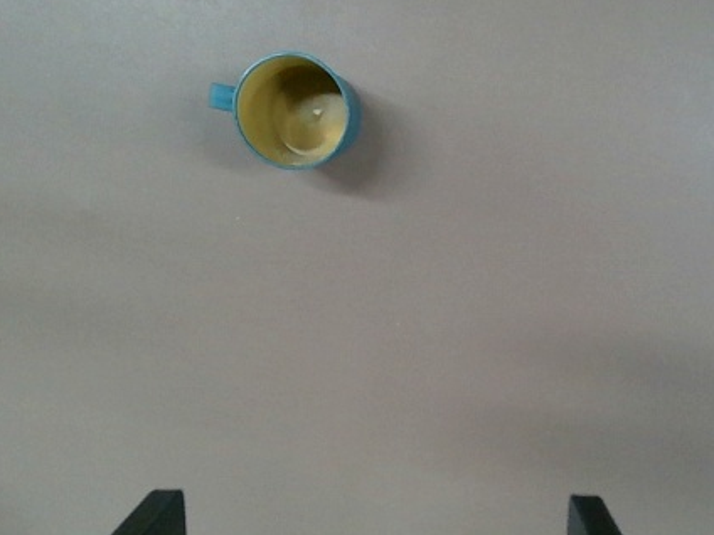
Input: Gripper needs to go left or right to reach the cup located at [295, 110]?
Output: left
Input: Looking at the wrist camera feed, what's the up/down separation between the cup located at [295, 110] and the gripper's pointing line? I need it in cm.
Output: 15.1 up
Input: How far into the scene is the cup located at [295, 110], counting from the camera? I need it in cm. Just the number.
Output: 55.1
